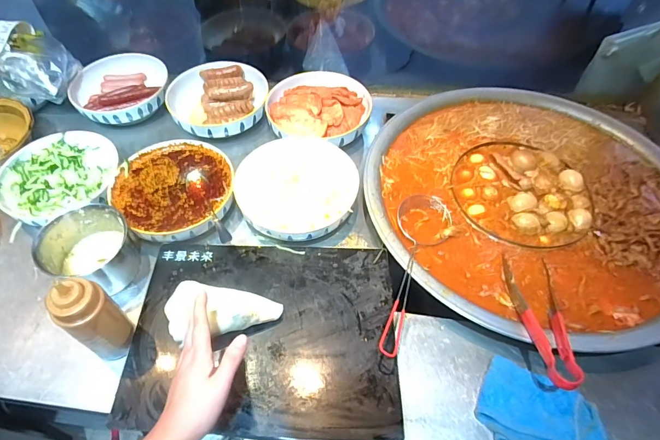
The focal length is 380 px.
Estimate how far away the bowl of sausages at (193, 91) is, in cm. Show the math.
Edges: (164, 98), (266, 98)
Actual size ≈ 23.4 cm
Size in the image = 266 − 164 = 102 px
Depth = focal length × actual size / size in the image = 380 × 23.4 / 102 = 87.2 cm
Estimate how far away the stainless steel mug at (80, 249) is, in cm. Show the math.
Edges: (32, 252), (140, 253)
Actual size ≈ 18.5 cm
Size in the image = √((140 − 32)² + (253 − 252)²) = 108 px
Depth = focal length × actual size / size in the image = 380 × 18.5 / 108 = 65.1 cm
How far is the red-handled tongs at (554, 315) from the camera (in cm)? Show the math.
Edges: (505, 256), (549, 379)
Actual size ≈ 18.8 cm
Size in the image = √((549 − 505)² + (379 − 256)²) = 131 px
Depth = focal length × actual size / size in the image = 380 × 18.8 / 131 = 54.5 cm
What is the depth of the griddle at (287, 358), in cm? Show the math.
Edges: (118, 385), (401, 394)
Actual size ≈ 43.6 cm
Size in the image = √((401 − 118)² + (394 − 385)²) = 283 px
Depth = focal length × actual size / size in the image = 380 × 43.6 / 283 = 58.5 cm
